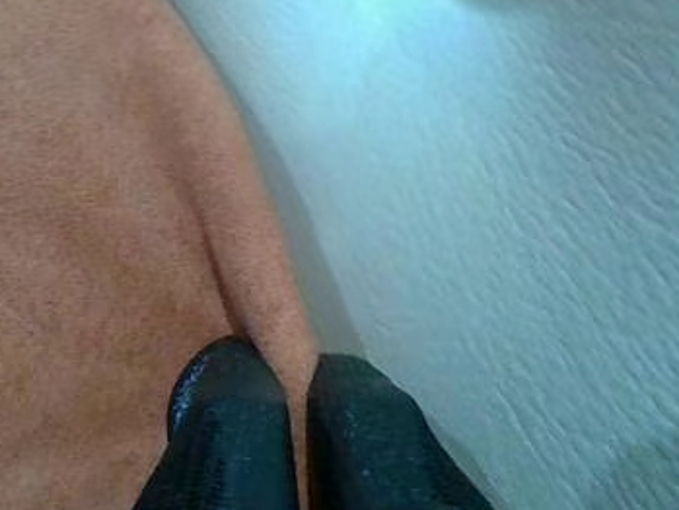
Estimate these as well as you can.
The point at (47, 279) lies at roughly 3.9 in from the camera.
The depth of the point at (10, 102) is 4.2 in.
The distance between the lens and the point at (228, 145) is 4.3 in.
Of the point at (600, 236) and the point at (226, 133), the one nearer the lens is the point at (600, 236).
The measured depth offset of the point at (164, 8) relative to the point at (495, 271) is 0.8 in.
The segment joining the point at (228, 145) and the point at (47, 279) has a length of 1.2 in.
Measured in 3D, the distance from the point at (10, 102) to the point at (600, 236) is 3.0 in.
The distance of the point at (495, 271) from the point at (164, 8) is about 2.5 in.
